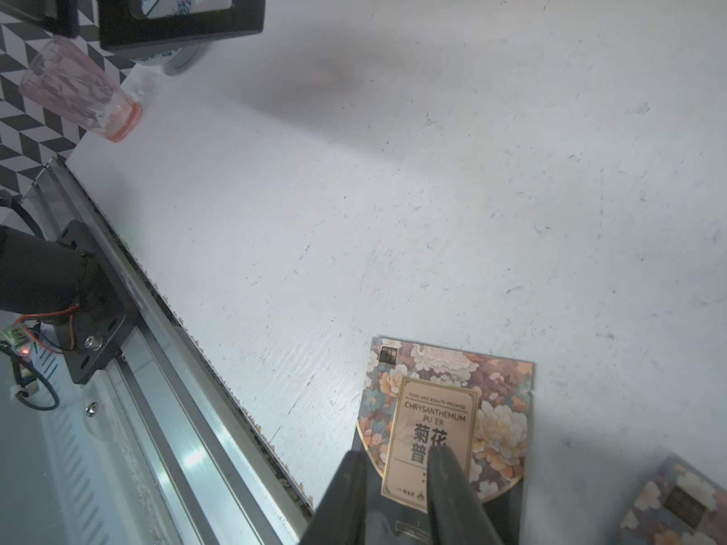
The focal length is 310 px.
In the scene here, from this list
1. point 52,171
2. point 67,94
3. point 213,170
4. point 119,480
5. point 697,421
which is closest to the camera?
point 697,421

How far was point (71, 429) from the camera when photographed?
243mm

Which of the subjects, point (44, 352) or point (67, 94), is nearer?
point (44, 352)

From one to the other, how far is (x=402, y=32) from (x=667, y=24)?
0.158 metres

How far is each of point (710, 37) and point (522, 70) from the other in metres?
0.083

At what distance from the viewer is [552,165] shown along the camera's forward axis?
0.158 meters

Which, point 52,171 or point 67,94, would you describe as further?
point 52,171

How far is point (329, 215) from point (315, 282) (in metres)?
0.044

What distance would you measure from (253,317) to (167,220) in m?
0.147

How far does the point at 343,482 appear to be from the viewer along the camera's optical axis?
0.075 meters

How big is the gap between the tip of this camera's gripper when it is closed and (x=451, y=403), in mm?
59

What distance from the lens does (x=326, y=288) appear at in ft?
0.618

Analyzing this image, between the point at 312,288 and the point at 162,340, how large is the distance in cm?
13.7

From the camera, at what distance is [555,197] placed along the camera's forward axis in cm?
15.2

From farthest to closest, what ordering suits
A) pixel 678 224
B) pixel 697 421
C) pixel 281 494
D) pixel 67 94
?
pixel 67 94, pixel 281 494, pixel 678 224, pixel 697 421

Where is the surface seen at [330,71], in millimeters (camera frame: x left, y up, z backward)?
(26, 153, -255)

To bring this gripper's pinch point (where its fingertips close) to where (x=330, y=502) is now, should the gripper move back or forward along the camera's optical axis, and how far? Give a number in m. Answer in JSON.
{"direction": "back", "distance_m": 0.025}

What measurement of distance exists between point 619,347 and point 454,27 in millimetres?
216

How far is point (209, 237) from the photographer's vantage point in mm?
250

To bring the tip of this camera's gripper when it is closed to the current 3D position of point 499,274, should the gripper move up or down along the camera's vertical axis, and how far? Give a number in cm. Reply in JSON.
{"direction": "up", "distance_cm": 5.3}

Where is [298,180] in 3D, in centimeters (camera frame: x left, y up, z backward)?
(4.8, 6.4, -23.0)

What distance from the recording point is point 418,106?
20.6 cm

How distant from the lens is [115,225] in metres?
0.313

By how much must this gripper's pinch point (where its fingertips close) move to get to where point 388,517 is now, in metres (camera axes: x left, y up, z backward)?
(-0.008, -0.049, -0.040)

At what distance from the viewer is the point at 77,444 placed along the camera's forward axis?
0.769 feet

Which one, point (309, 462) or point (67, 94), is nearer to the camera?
point (309, 462)

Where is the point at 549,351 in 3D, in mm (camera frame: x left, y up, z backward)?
(-82, -33, -132)
